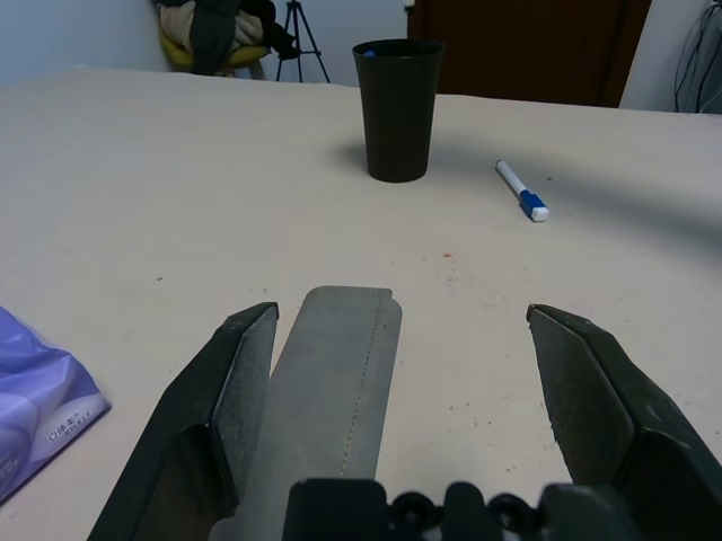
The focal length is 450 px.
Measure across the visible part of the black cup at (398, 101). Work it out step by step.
Real size ≈ 13.4 cm
Edges: (398, 40), (398, 182)
Size in pixels = 182 − 40 = 142 px
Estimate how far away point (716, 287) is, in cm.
28.6
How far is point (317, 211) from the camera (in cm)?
39.2
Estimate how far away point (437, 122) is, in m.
0.565
